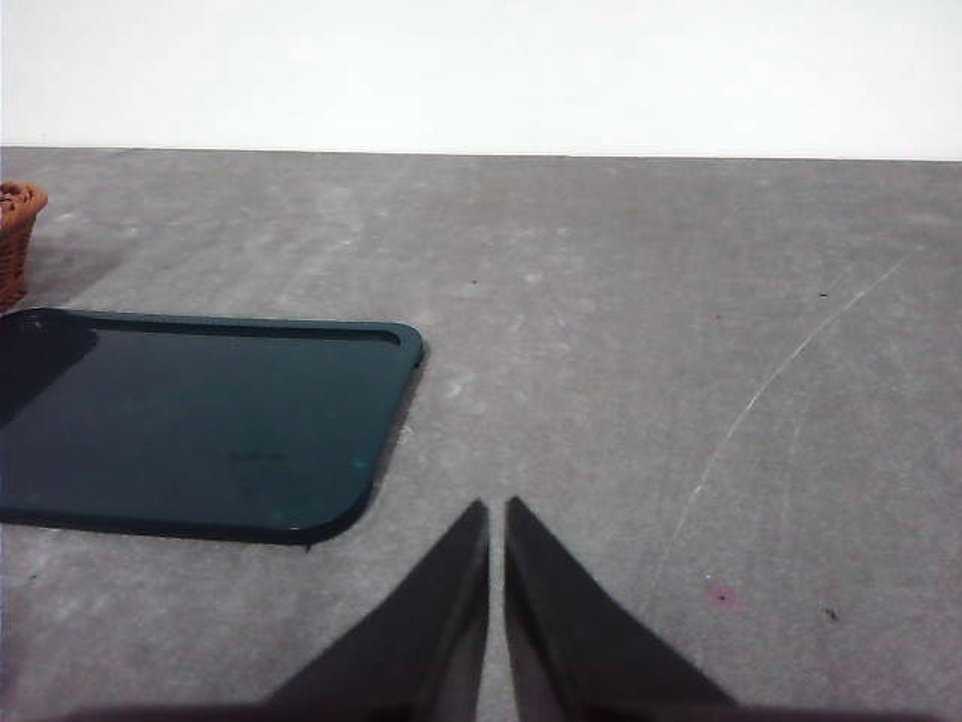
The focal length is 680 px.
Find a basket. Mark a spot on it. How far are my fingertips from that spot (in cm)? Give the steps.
Where the fingertips would meet: at (498, 521), depth ≈ 12.3 cm
Basket: at (17, 232), depth ≈ 42.7 cm
Ahead = object depth - fingertip depth = 42.7 - 12.3 = 30.4 cm
Right of the fingertips ≈ -30.0 cm
Down from the fingertips ≈ -10.9 cm
Straight-line distance = √(ahead² + right² + down²) = √(30.4² + (-30.0)² + (-10.9)²) = 44.1 cm
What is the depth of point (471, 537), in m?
0.104
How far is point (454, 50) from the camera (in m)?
0.658
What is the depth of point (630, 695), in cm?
6.7
